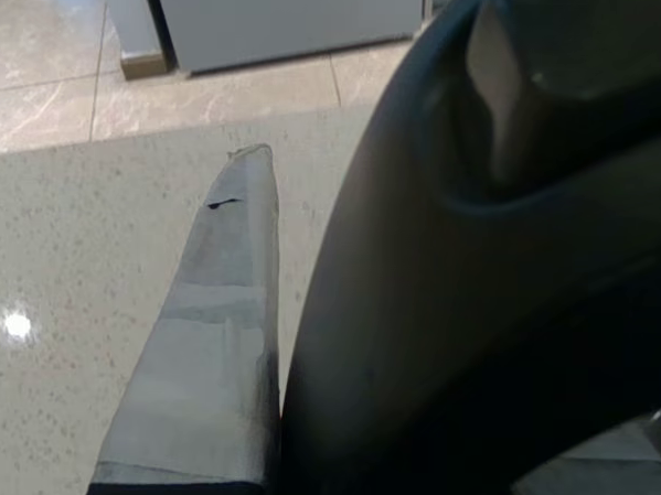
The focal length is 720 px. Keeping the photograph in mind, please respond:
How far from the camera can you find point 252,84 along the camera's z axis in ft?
5.686

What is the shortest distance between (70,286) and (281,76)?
1431 millimetres

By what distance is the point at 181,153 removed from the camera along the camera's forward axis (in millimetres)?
438

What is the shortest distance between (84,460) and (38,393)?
45 mm

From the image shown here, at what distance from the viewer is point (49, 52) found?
6.158ft

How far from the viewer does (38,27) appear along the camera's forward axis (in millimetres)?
1948

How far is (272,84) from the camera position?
1.726m

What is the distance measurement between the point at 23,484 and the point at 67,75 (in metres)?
1.694

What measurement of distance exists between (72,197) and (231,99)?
1.331 m

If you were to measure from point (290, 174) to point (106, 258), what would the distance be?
0.117 meters

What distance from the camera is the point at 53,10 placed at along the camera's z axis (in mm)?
1990

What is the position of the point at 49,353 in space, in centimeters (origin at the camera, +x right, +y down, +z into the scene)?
(-14.4, 5.4, 35.5)

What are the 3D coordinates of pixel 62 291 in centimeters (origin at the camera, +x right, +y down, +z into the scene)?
(-14.6, 2.4, 37.8)

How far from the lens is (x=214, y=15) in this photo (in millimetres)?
1565

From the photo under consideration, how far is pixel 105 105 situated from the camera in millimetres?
1731

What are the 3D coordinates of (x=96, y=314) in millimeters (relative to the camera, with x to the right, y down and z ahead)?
(-124, 35, 368)

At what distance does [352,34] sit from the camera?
1.683m
